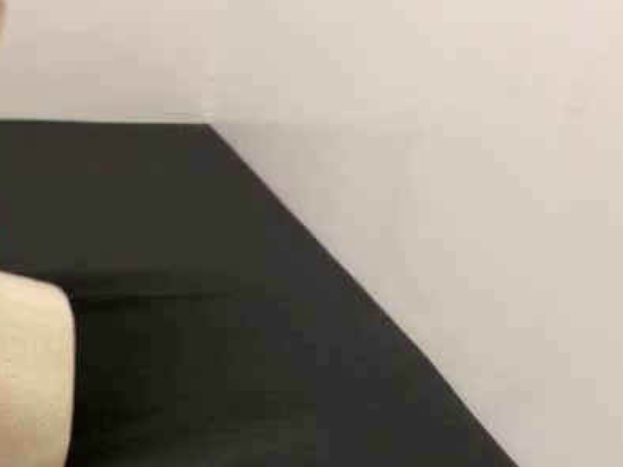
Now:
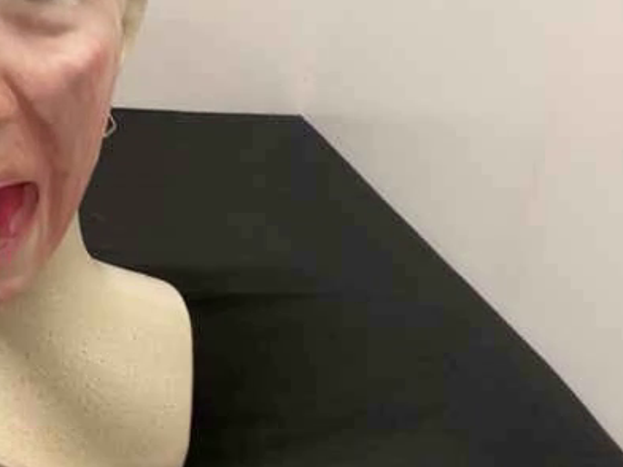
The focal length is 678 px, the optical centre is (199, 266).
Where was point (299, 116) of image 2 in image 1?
[205, 124]
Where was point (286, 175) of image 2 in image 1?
[189, 180]
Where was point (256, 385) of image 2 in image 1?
[144, 381]
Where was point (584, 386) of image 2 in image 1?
[447, 368]
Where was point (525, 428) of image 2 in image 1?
[393, 408]
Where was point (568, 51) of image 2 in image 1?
[423, 59]
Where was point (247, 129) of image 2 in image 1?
[153, 136]
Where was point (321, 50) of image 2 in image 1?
[223, 59]
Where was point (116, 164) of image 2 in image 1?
[19, 172]
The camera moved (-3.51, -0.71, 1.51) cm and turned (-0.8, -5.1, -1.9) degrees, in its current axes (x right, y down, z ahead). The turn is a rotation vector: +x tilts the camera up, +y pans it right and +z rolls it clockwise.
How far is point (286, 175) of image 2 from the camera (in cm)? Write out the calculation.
In image 1: (189, 180)
Lens distortion: small
With the camera's turn undone = (189, 180) rotated by (0.8, 5.1, 1.9) degrees = (253, 171)
Disparity in x = 253 - 286 = -33 px
Pixels from centre = 253 - 199 = 54 px
Depth = (focal length * move right - pixels from centre * move ahead) / disparity = (678 * (-3.51) - 54 * 1.51) / (-33) = (-2379.78 - 81.54) / (-33) = -2461.32 / (-33) = 74.6 cm
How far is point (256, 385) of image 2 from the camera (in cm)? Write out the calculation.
In image 1: (144, 381)
Lens distortion: small
With the camera's turn undone = (144, 381) rotated by (0.8, 5.1, 1.9) degrees = (201, 370)
Disparity in x = 201 - 256 = -55 px
Pixels from centre = 201 - 199 = 2 px
Depth = (focal length * move right - pixels from centre * move ahead) / disparity = (678 * (-3.51) - 2 * 1.51) / (-55) = (-2379.78 - 3.02) / (-55) = -2382.8 / (-55) = 43.3 cm
